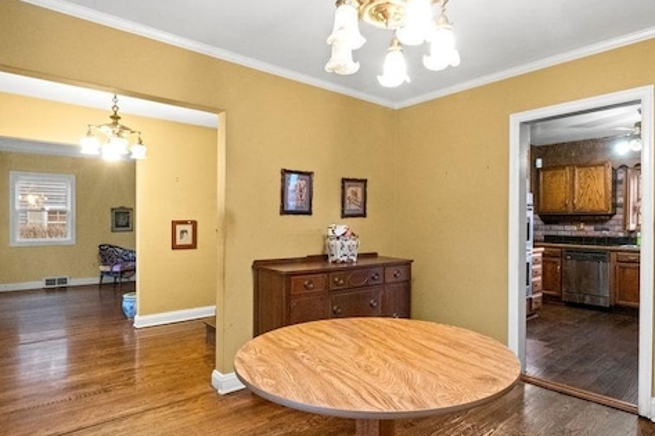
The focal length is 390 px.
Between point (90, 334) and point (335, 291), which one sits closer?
point (335, 291)

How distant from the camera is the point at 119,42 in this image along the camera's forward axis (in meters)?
2.63

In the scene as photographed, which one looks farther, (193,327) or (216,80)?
(193,327)

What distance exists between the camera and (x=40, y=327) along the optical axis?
4.97 meters

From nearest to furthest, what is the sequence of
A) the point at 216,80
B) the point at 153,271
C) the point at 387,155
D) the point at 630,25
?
the point at 630,25, the point at 216,80, the point at 387,155, the point at 153,271

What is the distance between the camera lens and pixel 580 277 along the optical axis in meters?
5.24

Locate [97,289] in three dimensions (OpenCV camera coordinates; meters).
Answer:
(-4.28, 1.36, 7.73)

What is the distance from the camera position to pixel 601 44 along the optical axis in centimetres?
258

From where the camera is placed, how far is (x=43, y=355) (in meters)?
3.91

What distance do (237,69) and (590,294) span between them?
530cm

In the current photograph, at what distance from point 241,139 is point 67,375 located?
2.41 m

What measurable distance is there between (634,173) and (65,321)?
795cm

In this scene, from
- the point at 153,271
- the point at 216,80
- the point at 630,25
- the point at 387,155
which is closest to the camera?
the point at 630,25

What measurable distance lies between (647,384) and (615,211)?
12.7ft

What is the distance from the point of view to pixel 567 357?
3.40 meters

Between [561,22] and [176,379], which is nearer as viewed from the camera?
[561,22]

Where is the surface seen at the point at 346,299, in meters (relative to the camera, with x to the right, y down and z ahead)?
(0.17, 0.66, 3.15)

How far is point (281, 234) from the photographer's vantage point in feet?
11.2

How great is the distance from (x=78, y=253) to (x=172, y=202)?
4.37 metres

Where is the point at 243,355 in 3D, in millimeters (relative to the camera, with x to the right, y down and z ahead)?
(-317, 526, 1526)

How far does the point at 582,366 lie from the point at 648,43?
2560mm

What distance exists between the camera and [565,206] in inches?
226

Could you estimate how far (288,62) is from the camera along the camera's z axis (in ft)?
10.5
